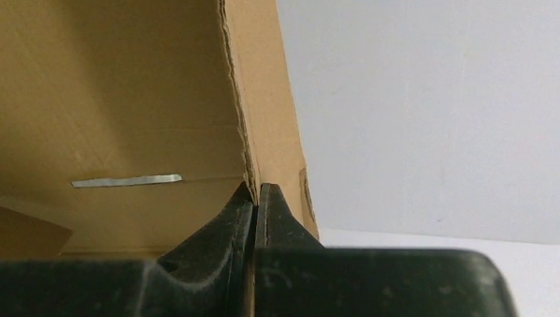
I'd like the distance from the camera to the surface at <377, 190>.
63.4 cm.

What distance separates the surface at <4, 188> from the surface at <182, 288>?
22.8 cm.

Which object, the surface at <530, 157> or the surface at <182, 288>, has more distance to the camera?
The surface at <530, 157>.

